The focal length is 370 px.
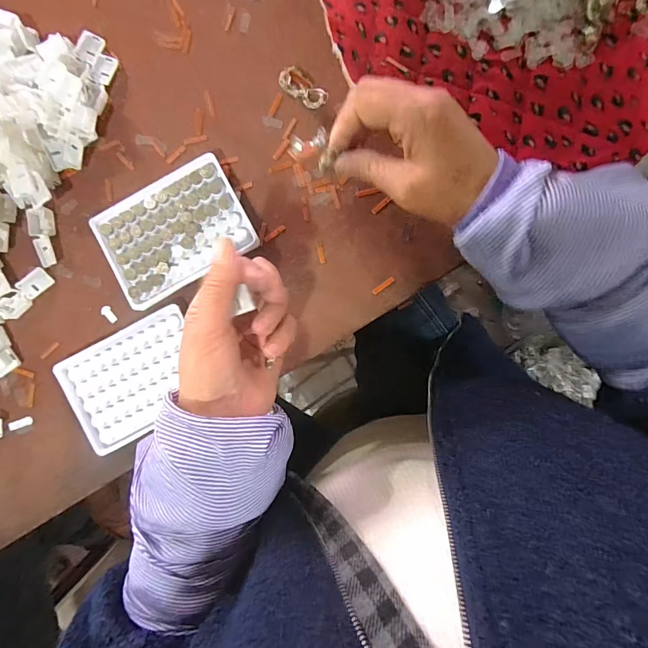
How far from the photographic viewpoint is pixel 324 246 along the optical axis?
33.8cm

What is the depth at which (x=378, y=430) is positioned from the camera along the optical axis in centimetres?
44.5

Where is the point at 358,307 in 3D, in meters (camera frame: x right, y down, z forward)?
(0.032, -0.015, 0.338)

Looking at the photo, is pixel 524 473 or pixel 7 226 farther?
pixel 7 226

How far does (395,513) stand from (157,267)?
0.287 m

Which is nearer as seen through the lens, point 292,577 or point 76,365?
point 292,577

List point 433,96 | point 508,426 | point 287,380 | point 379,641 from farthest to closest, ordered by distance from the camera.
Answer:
point 287,380
point 508,426
point 433,96
point 379,641

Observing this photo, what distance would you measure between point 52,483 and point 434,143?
44.0cm

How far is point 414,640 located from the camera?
0.194 m

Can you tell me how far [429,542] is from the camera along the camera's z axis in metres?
0.249

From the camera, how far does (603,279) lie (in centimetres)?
23.4

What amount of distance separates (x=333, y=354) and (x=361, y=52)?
80.0 cm

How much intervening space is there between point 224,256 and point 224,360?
0.068 meters

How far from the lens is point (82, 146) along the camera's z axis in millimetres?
346

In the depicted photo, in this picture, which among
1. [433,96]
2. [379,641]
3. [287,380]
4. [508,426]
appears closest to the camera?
[379,641]

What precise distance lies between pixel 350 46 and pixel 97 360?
36.4cm

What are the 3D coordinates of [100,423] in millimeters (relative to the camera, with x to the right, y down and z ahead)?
(-208, 93, 344)

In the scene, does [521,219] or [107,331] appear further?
[107,331]

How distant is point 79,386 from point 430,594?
33.3cm

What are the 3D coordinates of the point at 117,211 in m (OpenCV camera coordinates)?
(-0.190, -0.103, 0.340)

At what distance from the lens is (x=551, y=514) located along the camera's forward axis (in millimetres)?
200

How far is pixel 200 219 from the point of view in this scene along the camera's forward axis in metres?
0.334

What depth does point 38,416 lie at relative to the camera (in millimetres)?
355
